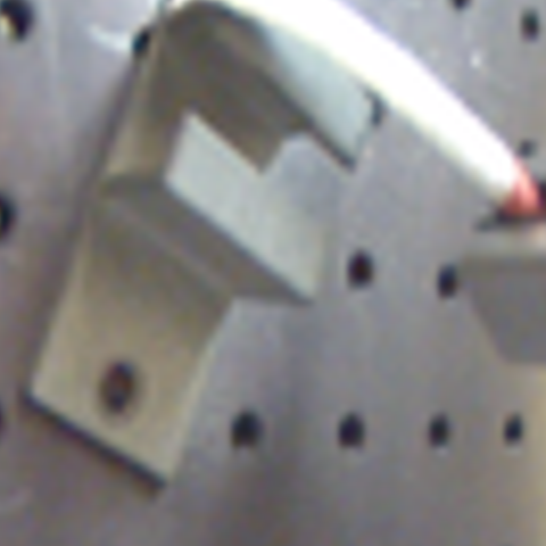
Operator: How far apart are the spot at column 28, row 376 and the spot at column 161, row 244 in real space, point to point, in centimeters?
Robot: 3 cm
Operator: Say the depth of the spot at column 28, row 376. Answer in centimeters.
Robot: 13 cm
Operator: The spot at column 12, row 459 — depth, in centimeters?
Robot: 13 cm
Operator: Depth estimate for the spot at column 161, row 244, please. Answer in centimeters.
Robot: 14 cm
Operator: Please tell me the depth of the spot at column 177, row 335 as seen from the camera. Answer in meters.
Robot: 0.14 m
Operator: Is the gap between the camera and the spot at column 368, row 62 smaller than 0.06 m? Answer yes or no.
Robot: no
